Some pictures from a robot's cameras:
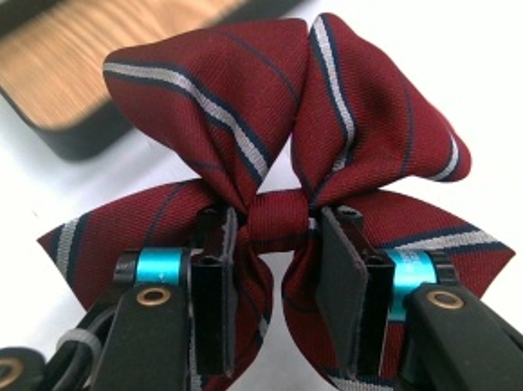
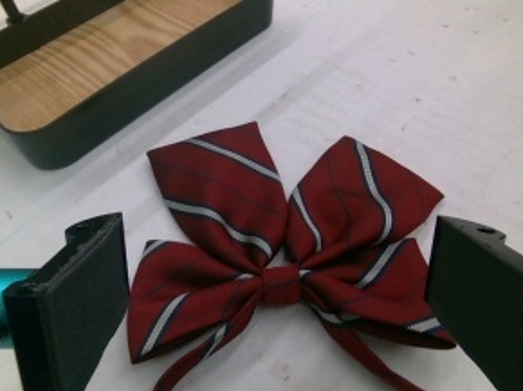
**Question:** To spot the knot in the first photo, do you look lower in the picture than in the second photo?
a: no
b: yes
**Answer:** a

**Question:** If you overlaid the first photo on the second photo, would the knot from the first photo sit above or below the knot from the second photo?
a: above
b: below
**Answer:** a

